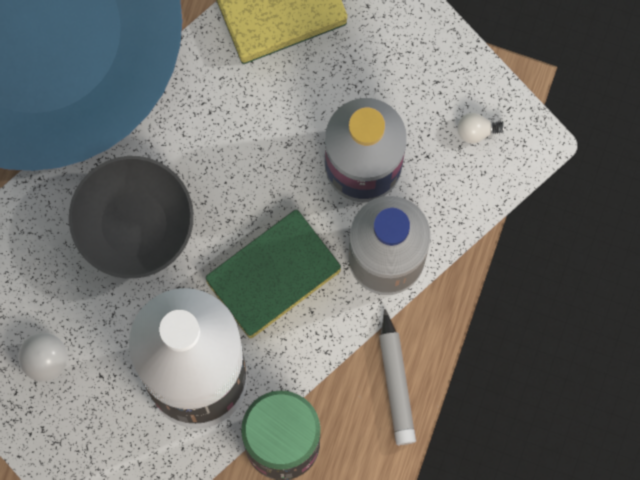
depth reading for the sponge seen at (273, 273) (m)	2.23
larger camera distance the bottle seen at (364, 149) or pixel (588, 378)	pixel (588, 378)
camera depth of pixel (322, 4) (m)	2.27
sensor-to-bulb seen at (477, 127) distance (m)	2.25
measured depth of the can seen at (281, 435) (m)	2.11
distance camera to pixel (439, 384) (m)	2.24
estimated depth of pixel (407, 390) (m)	2.22
